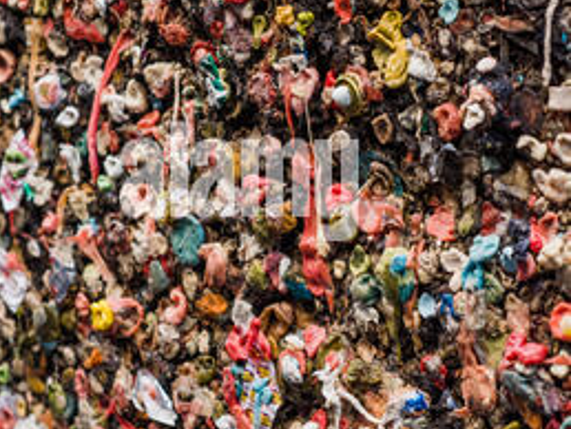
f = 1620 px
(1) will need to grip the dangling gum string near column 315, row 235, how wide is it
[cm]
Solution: 1.3 cm
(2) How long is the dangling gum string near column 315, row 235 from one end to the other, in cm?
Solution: 13.4 cm
